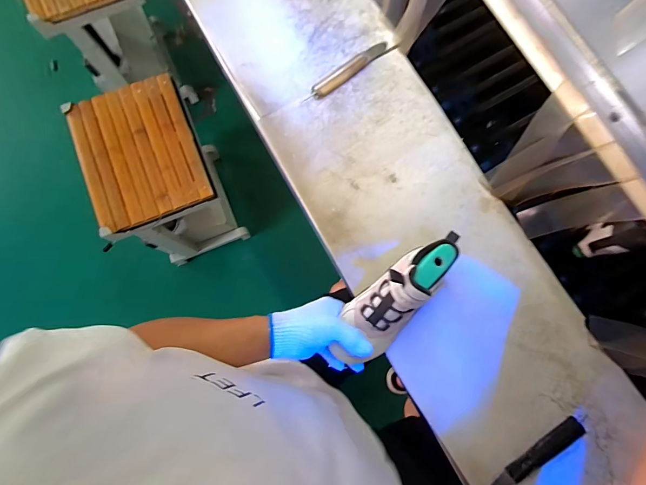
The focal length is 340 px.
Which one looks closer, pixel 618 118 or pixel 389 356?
pixel 618 118

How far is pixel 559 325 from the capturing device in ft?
1.780

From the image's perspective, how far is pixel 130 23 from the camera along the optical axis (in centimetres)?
124.6

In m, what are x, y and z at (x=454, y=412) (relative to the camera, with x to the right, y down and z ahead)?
(0.204, 0.263, 0.528)

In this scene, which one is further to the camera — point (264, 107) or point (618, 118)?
point (264, 107)

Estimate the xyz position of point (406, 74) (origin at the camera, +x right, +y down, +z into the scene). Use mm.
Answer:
(152, -305, 618)

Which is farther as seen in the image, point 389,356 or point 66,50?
point 66,50

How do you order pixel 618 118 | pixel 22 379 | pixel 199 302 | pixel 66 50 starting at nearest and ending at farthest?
pixel 22 379, pixel 618 118, pixel 66 50, pixel 199 302

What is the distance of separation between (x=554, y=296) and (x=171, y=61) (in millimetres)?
1522

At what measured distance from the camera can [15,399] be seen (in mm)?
216

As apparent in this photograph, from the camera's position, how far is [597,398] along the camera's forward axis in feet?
1.710

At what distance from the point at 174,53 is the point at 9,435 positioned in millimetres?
1587

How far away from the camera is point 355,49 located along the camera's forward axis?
0.634 meters

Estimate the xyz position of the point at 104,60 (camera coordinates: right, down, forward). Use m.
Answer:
(-0.687, -0.571, 1.070)

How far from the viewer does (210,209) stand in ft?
3.639

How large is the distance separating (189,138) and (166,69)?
24.66 inches

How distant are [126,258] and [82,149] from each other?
0.514 metres

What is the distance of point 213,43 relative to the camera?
0.635 metres

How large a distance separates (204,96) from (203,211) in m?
0.615

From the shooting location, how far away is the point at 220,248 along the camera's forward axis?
4.401ft

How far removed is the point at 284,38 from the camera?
0.633 meters

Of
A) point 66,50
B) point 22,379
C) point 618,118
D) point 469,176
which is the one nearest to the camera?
point 22,379

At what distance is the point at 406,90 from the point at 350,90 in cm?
10.2
